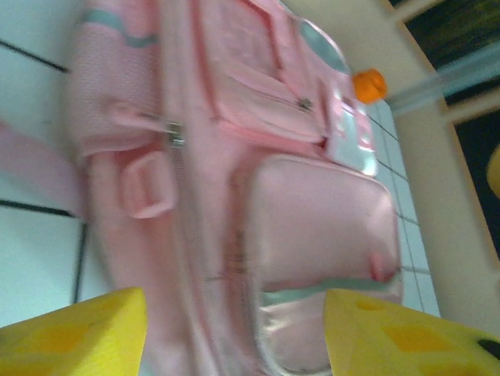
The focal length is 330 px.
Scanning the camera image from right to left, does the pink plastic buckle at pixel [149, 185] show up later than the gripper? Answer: yes
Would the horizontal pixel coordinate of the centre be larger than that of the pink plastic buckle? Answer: yes
